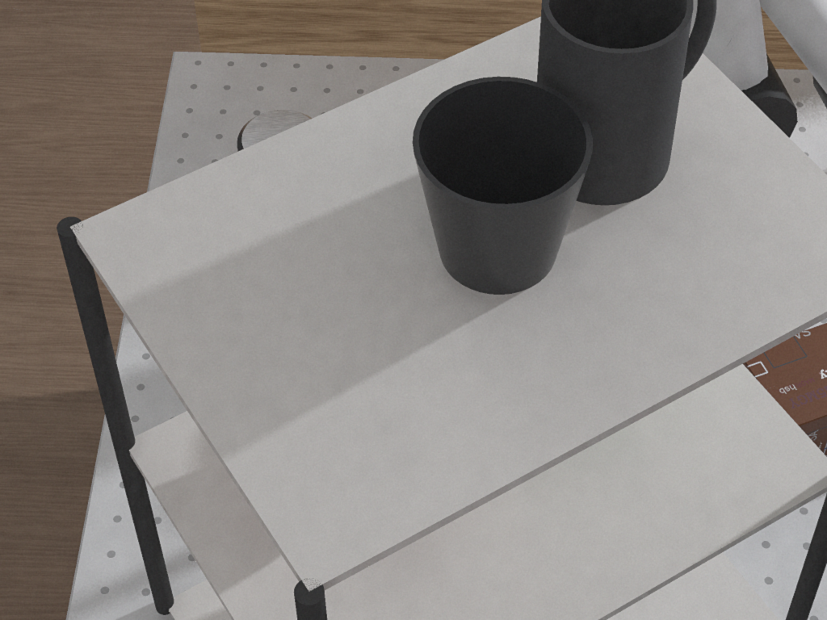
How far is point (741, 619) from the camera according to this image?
122.5 centimetres

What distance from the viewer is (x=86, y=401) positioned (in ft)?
7.347

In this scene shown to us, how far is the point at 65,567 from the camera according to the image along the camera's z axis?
209.6 centimetres

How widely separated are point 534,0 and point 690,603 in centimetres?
69.8

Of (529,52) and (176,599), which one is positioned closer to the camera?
(529,52)

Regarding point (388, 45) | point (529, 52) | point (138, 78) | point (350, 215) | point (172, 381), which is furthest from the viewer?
point (138, 78)

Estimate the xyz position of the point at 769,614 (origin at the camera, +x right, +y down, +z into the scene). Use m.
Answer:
(0.244, 0.209, 1.227)

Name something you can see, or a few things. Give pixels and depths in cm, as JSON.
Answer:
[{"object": "cup", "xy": [502, 165], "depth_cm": 90.4}]

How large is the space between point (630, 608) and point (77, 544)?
40.96 inches

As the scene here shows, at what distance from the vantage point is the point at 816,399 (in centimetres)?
126.4

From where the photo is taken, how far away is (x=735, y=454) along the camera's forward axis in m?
1.069

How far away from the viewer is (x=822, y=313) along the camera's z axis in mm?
880

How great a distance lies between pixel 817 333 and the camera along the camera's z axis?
1300mm

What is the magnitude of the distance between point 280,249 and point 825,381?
519mm

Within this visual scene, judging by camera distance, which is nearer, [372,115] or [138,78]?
[372,115]

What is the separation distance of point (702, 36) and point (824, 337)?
427 mm

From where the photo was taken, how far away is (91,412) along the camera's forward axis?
7.312ft

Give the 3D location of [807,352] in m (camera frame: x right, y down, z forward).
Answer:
(0.284, 0.031, 1.289)
